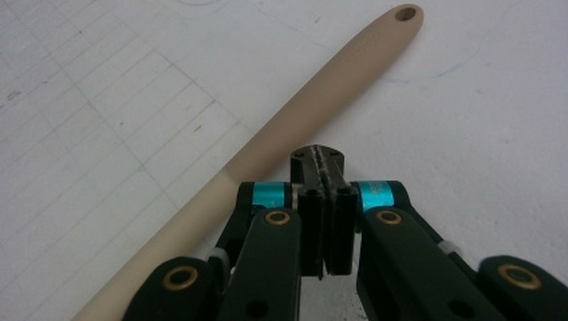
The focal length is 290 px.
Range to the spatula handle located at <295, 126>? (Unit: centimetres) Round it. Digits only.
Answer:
12
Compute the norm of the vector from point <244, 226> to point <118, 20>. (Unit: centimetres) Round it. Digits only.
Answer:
18
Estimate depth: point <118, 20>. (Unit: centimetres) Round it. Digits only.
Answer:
19
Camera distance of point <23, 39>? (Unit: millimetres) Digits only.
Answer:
196
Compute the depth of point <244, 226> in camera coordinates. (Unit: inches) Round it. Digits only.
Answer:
3
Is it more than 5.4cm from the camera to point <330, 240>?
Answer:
Yes
